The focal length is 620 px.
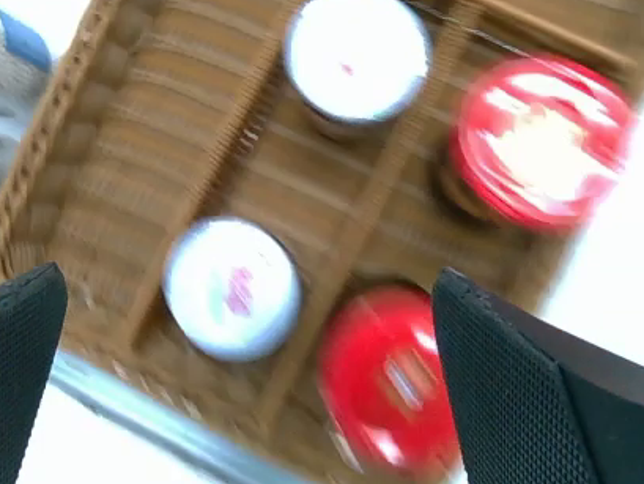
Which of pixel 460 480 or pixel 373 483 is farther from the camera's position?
pixel 460 480

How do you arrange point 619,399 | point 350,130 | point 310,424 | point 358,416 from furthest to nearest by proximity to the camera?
point 310,424 → point 350,130 → point 358,416 → point 619,399

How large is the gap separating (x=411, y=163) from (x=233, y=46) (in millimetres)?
133

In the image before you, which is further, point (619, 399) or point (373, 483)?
point (373, 483)

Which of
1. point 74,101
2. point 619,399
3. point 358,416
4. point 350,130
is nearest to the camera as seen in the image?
point 619,399

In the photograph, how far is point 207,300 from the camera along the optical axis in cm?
29.1

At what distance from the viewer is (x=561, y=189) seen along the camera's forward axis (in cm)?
24.4

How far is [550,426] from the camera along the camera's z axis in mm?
90

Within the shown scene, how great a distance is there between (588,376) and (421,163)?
0.996 ft

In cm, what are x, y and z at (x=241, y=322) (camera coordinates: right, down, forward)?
(-3.8, 3.8, 29.1)

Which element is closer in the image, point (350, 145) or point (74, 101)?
point (74, 101)

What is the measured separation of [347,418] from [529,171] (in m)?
0.120

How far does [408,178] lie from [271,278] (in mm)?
132

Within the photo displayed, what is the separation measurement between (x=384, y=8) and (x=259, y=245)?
0.410 ft

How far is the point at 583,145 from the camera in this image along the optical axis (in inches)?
9.58

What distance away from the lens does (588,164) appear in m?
0.243

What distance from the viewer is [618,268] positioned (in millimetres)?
386

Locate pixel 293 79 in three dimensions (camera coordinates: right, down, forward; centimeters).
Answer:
(-1.4, -7.7, 28.8)

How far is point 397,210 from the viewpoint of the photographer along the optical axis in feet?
1.255

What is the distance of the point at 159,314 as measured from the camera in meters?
0.363

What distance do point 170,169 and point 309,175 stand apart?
88mm

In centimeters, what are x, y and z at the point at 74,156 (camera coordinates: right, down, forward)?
(-15.5, -5.3, 37.2)

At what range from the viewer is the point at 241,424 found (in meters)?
0.338
